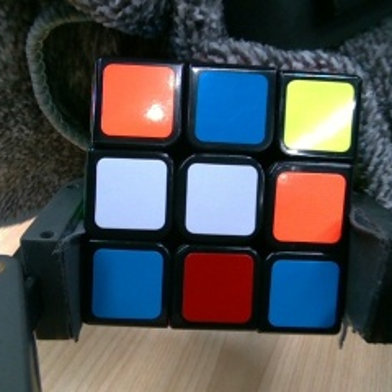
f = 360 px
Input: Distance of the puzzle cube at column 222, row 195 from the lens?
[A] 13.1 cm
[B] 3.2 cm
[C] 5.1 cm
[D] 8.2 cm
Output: [D]
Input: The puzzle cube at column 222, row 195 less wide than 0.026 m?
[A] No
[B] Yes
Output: [A]
